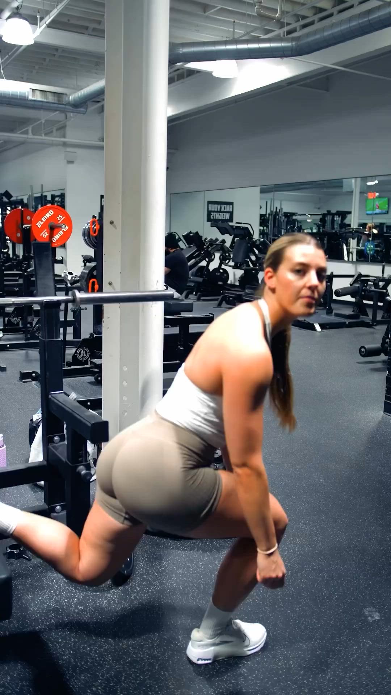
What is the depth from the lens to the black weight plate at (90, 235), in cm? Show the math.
Opposite edges: (95, 217), (90, 248)
Actual span across the line of sight: about 27.3 cm
Span in the image = sqrt((95 - 90)^2 + (248 - 217)^2) = 31 px
Focal length: about 580 px
Distance from the camera = focal length * actual span / span in the image = 580 * 27.3 / 31 = 510.8 cm
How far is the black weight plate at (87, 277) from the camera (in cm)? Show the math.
Opposite edges: (88, 263), (91, 292)
Actual span across the line of sight: about 25.7 cm
Span in the image = sqrt((91 - 88)^2 + (292 - 263)^2) = 29 px
Distance from the camera = focal length * actual span / span in the image = 580 * 25.7 / 29 = 514.0 cm
